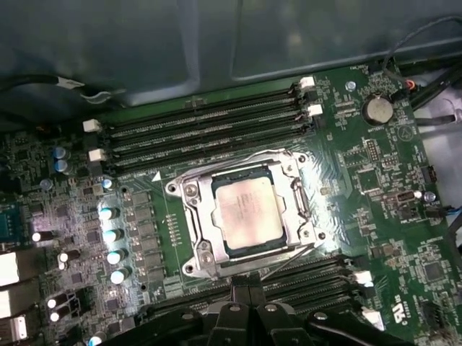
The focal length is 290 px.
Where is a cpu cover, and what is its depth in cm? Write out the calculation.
Position in the image: (203, 229)
Endpoints: (188, 227), (306, 198)
Size in the image = √((306 - 188)² + (227 - 198)²) = 122 px
True size ≈ 8.3 cm
Depth = focal length · true size / size in the image = 290 · 8.3 / 122 = 19.7 cm
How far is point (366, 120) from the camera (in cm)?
21.3
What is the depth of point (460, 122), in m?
0.236
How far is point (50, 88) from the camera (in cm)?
15.9
